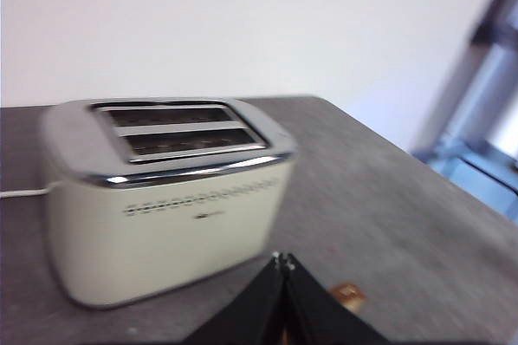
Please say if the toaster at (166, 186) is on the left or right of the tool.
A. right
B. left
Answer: B
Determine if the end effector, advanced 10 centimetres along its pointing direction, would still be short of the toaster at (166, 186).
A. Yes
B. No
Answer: A
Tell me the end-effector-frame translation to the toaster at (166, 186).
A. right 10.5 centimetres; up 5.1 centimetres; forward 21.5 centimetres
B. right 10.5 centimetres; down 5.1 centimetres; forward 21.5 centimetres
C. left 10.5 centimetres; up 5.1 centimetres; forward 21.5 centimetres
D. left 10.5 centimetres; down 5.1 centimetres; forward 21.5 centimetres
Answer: D
